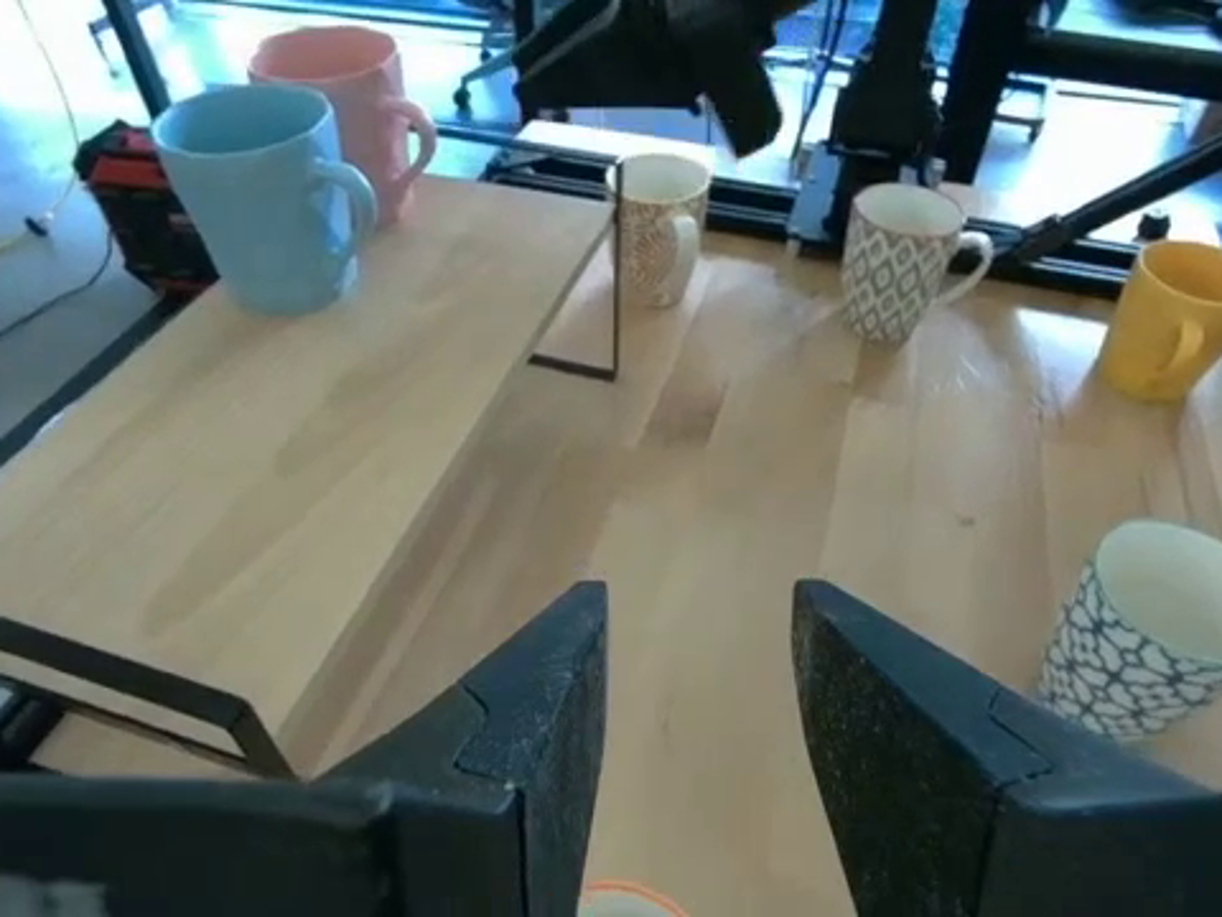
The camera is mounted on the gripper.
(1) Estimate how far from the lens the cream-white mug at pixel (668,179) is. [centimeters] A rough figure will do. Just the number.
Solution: 67
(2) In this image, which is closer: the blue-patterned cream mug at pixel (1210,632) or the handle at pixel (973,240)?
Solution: blue-patterned cream mug
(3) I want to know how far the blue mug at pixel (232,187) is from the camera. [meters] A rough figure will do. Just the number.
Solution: 0.40
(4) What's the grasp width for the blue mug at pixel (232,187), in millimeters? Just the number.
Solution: 80
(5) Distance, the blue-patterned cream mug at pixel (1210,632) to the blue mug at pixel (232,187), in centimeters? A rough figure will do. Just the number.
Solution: 53
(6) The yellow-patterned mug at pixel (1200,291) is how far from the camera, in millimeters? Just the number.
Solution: 619
